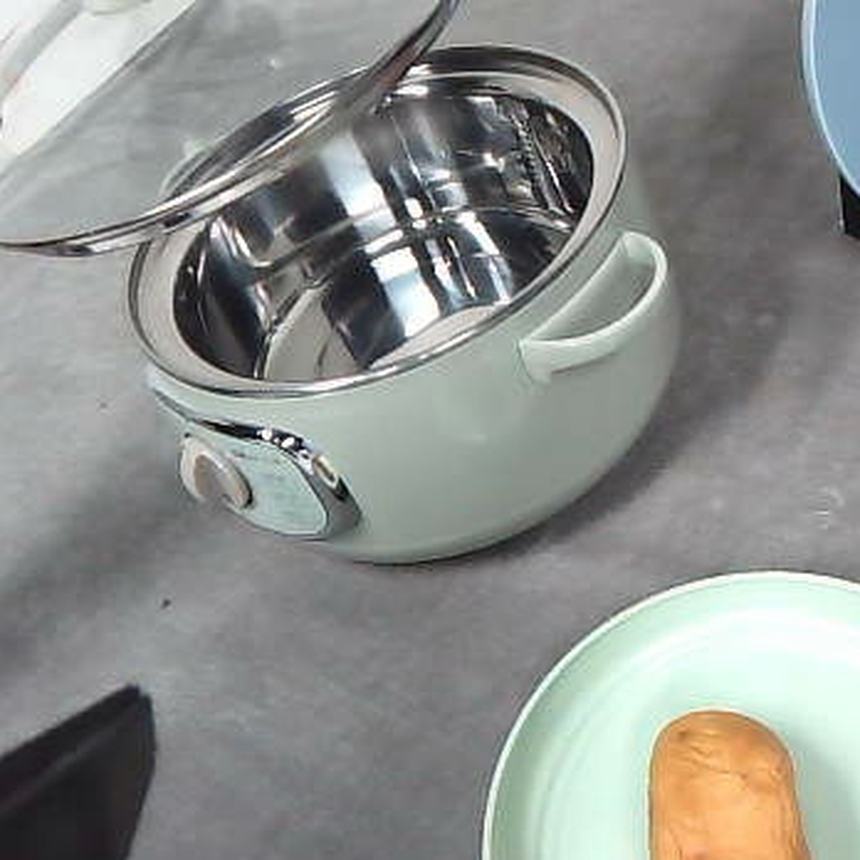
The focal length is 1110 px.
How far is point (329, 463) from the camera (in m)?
0.458
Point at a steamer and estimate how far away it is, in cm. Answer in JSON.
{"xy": [465, 431], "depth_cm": 45.0}
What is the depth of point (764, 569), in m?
0.481
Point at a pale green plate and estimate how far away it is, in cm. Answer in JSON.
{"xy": [586, 779], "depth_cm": 43.2}
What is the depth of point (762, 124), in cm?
68.1
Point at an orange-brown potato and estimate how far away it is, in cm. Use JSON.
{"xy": [732, 848], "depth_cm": 35.5}
